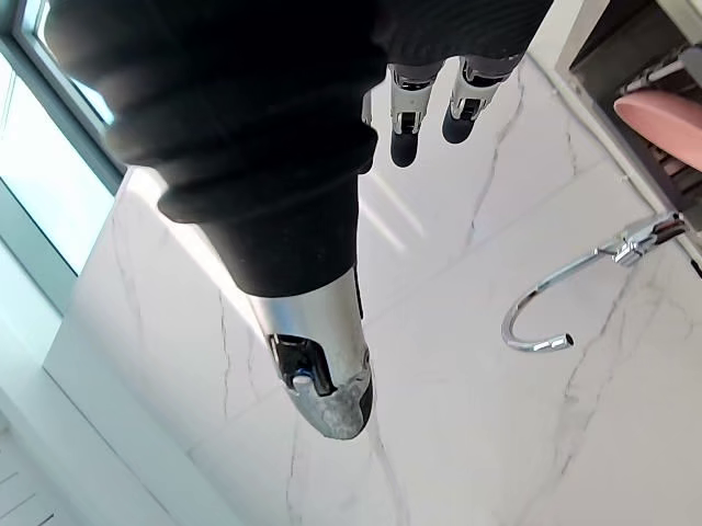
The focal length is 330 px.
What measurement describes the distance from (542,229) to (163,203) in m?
0.577

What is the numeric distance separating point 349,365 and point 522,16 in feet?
0.299

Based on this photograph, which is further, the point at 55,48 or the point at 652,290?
the point at 652,290

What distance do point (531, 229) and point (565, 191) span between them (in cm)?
7.0

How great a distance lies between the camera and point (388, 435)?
639 mm

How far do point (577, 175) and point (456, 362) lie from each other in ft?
1.137

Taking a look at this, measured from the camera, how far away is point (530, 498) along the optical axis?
0.578 m

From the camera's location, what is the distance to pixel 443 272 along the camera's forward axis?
57.9cm

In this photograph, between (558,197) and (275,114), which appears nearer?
(275,114)

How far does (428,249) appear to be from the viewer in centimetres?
58.2

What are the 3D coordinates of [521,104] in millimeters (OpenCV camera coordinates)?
(265, -253, 492)

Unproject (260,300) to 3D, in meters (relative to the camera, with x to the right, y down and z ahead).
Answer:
(-0.017, 0.005, 0.070)

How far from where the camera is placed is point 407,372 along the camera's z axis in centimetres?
61.5

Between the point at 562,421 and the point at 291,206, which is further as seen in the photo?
the point at 562,421

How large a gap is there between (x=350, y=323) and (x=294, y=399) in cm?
2.5

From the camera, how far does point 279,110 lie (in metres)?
0.046

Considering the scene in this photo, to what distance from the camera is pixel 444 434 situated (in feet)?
1.989

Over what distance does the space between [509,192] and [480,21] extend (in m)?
0.516

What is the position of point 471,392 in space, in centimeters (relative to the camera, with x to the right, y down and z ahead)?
(22.7, 20.8, 58.6)

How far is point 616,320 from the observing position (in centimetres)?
49.3

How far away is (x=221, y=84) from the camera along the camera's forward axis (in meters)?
0.044
